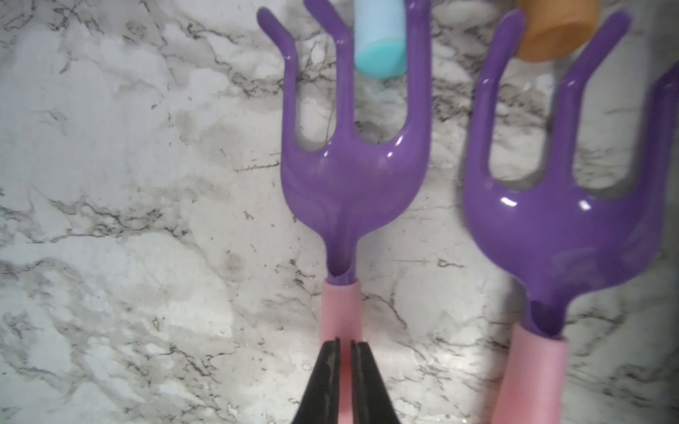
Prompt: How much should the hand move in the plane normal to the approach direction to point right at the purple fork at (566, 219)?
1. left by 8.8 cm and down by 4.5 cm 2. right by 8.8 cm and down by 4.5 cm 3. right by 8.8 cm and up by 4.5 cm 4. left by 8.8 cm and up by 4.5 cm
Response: 3.

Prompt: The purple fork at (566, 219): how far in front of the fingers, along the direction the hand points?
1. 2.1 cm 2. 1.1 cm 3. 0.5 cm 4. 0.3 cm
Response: 1.

